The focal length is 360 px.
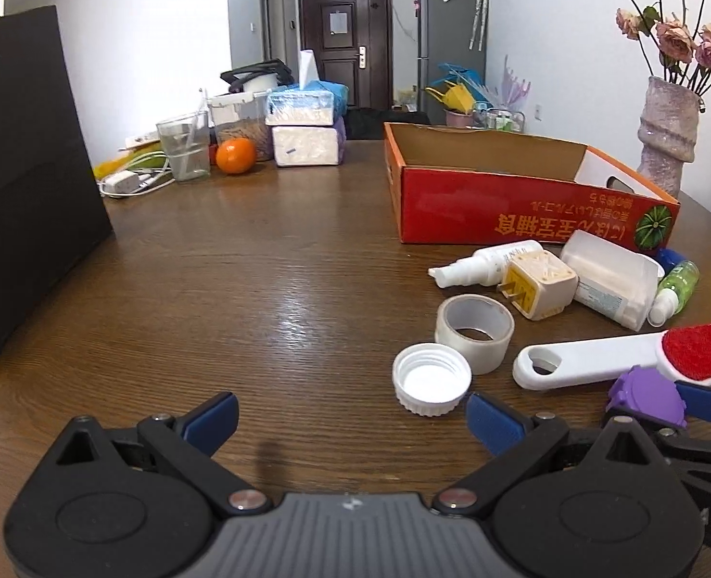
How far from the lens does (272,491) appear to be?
0.468 ft

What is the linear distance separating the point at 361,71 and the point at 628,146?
401.9 centimetres

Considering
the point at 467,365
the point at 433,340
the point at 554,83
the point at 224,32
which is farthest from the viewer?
the point at 224,32

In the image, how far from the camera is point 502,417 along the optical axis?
0.347 feet

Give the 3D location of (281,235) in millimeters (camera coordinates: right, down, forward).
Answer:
(-72, -52, 342)

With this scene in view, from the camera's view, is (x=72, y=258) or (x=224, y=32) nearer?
(x=72, y=258)

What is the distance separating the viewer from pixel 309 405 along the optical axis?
0.183 m

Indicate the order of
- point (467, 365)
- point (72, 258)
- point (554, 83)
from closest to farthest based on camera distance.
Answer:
point (467, 365) < point (72, 258) < point (554, 83)

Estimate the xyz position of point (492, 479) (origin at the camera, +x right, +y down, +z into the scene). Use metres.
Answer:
(0.029, 0.039, 0.063)

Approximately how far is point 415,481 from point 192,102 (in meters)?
3.048

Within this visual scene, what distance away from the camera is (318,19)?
366.3 centimetres

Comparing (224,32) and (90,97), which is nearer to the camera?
(224,32)

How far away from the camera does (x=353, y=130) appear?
1752mm

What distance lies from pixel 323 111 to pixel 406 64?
4383 mm

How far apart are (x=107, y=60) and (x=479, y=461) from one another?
11.868ft

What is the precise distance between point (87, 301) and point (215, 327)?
0.155m

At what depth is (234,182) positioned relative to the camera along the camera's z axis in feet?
1.594

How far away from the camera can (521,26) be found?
1637 mm

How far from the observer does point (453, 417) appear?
0.569ft

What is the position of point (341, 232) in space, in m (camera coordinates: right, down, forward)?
(-0.013, -0.055, 0.343)

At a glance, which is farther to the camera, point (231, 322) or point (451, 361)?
point (231, 322)

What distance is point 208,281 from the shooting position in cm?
28.2

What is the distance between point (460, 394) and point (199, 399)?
5.63 inches
